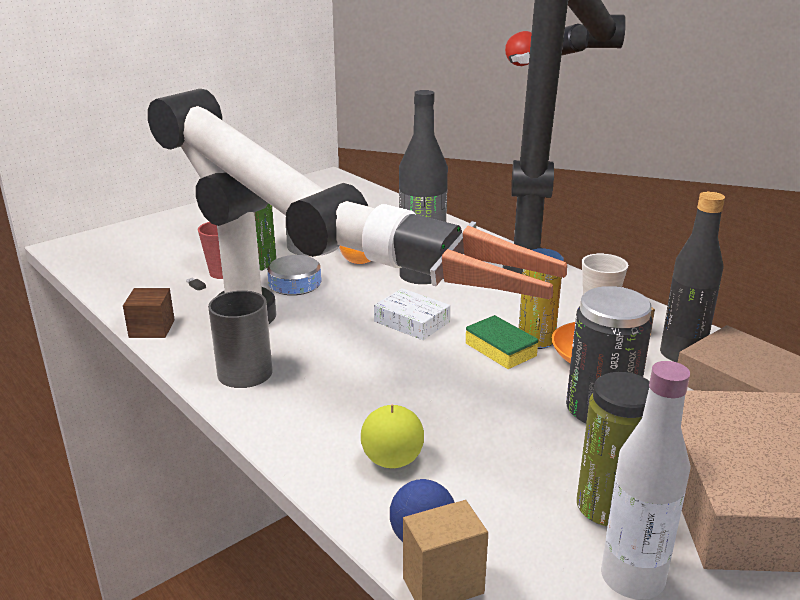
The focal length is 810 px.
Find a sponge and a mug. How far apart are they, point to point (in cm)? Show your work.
Sponge: at (501, 341), depth ≈ 109.5 cm
Mug: at (241, 338), depth ≈ 101.3 cm
Offset across the image ≈ 33.7 cm
Depth offset = 109.5 - 101.3 = 8.2 cm
Distance = √(offset across the image² + depth offset²) = √(33.7² + 8.2²) = 34.7 cm
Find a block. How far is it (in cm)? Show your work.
Position in the image: (148, 313)
Edges: (124, 313), (173, 313)
Apparent size = 173 - 124 = 49 px
Actual size ≈ 6.9 cm
Depth = focal length · actual size / apparent size = 810 · 6.9 / 49 = 114.1 cm
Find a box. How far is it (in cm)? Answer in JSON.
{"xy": [740, 364], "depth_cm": 101.2}
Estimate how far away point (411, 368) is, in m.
1.088
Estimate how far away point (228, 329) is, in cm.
100.7
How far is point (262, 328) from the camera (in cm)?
102.8
